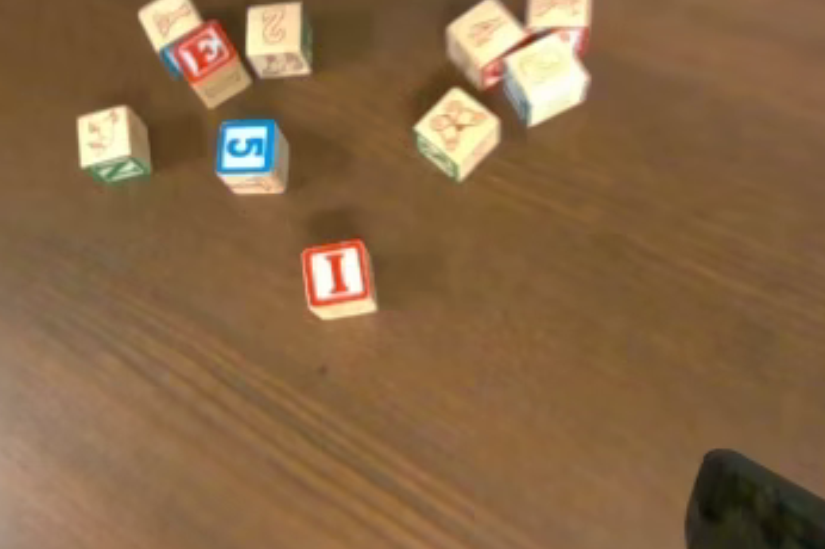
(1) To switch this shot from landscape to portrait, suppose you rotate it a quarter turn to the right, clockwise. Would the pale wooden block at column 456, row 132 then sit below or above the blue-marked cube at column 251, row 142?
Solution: below
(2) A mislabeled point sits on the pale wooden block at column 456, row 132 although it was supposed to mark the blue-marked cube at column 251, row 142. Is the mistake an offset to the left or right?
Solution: right
